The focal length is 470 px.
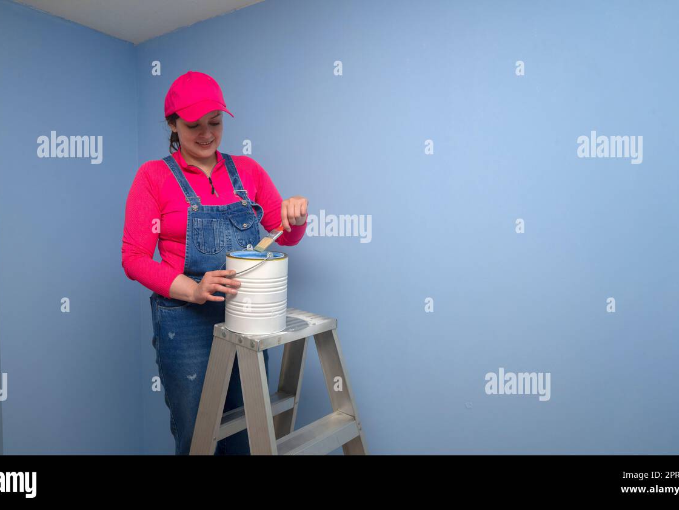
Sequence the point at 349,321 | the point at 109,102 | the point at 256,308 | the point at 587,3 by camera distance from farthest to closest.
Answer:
the point at 109,102 > the point at 349,321 > the point at 587,3 > the point at 256,308

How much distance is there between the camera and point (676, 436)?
141 cm

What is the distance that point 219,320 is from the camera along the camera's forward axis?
143 cm

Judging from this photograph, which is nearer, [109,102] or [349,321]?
[349,321]

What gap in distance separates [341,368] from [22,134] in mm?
1529

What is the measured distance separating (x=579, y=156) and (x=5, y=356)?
2.14 meters

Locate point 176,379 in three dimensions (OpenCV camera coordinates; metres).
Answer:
(-0.48, 0.37, 1.39)

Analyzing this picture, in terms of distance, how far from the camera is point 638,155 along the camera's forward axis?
138cm

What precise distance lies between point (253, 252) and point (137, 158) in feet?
4.53

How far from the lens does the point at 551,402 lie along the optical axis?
152cm

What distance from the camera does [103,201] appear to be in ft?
7.06

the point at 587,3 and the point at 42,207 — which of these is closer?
the point at 587,3

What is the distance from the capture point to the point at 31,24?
1.84 m

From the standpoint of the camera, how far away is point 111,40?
2.15 meters

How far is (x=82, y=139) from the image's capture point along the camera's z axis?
204 centimetres

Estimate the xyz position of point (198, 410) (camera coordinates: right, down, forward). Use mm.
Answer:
(-392, 430, 1317)

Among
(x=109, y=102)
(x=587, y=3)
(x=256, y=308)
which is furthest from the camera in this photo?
(x=109, y=102)

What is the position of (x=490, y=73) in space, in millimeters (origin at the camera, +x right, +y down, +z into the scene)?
(479, -576, 1510)

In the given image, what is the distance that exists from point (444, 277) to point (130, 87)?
5.64 feet

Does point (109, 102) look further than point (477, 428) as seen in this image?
Yes

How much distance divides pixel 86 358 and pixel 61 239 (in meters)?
0.53

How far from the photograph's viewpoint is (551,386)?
152cm

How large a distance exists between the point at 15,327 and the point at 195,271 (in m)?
0.99
